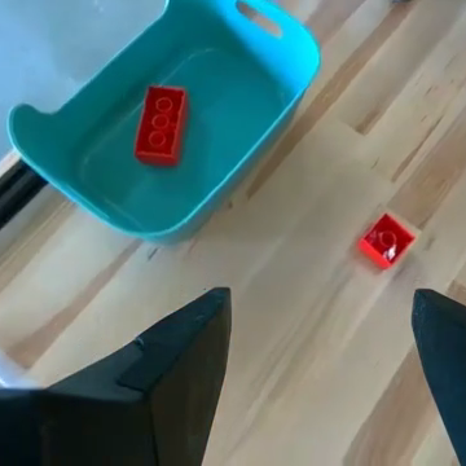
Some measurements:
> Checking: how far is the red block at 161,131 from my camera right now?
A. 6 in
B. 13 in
B. 13 in
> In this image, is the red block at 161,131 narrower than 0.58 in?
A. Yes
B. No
B. No
